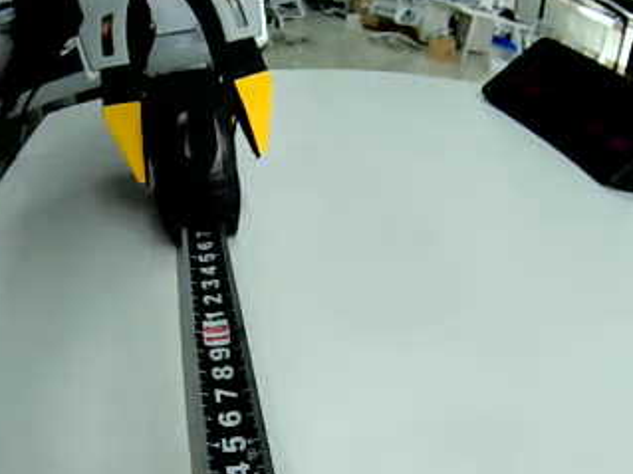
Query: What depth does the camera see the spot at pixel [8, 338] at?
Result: around 0.163 meters
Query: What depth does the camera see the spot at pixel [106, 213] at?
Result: around 0.247 meters
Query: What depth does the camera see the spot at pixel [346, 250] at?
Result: around 0.220 meters
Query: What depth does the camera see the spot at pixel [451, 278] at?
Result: around 0.209 meters
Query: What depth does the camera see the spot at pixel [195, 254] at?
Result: around 0.200 meters
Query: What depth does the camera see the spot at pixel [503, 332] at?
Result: around 0.184 meters
